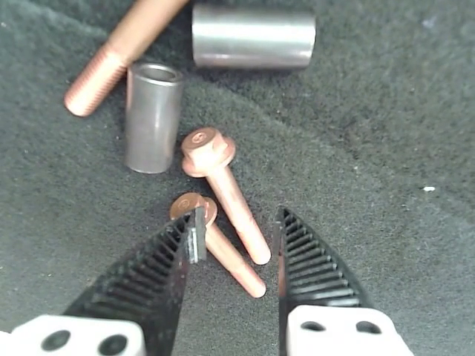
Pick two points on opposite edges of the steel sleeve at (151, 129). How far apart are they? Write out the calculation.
Physical size ≈ 4.0 cm
Edge pixels: (149, 173), (156, 63)
Apparent size = √((156 − 149)² + (173 − 63)²) = 110 px
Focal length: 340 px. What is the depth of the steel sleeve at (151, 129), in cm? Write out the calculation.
Distance = focal length × physical size ÷ apparent size = 340 × 4.0 ÷ 110 = 12.4 cm
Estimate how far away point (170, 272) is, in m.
0.10
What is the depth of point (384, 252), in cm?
15.0
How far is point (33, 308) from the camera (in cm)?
20.1
